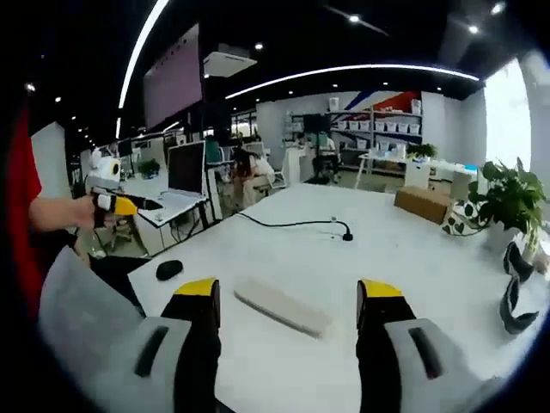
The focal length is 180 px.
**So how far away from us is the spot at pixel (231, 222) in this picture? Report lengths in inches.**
The distance from the camera to the spot at pixel (231, 222) is 31.1 in.

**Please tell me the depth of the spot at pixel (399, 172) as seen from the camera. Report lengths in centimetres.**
The spot at pixel (399, 172) is at a depth of 431.4 cm.

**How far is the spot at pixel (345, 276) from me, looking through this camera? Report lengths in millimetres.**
The depth of the spot at pixel (345, 276) is 430 mm.

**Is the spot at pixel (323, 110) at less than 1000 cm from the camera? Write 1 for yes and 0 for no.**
1

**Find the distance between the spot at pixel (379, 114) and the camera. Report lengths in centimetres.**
The camera sees the spot at pixel (379, 114) at a depth of 474.6 cm.

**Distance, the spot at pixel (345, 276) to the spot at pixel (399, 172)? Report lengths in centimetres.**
The distance separating the spot at pixel (345, 276) and the spot at pixel (399, 172) is roughly 503.3 cm.

